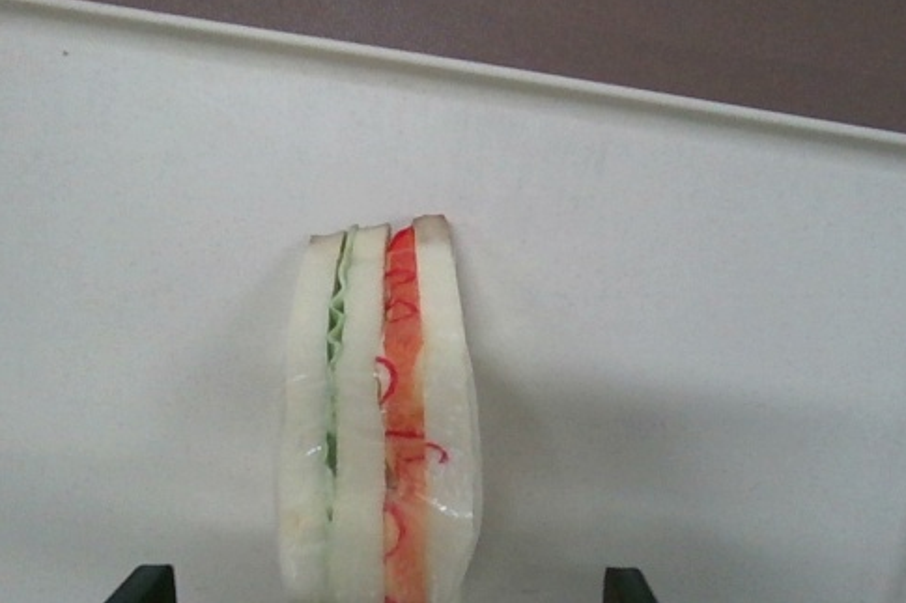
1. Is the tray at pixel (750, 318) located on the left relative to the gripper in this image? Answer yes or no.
No.
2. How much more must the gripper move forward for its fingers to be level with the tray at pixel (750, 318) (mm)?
90
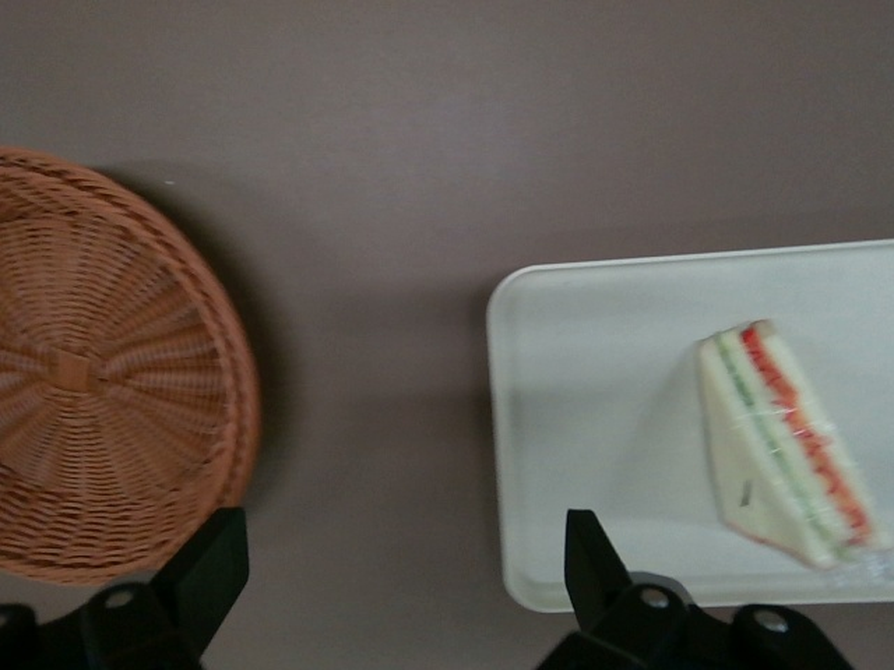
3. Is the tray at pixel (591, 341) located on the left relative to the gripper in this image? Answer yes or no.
No.
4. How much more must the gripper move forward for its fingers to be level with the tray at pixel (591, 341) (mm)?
213
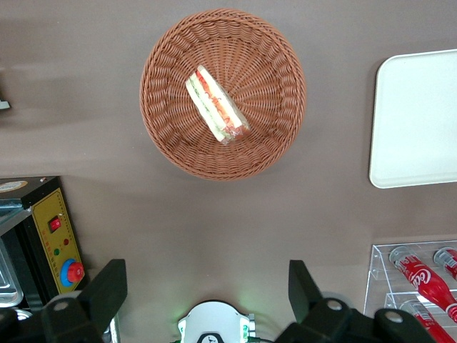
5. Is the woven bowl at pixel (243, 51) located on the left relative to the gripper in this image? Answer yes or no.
No.
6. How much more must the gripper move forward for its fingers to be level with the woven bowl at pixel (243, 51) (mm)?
370
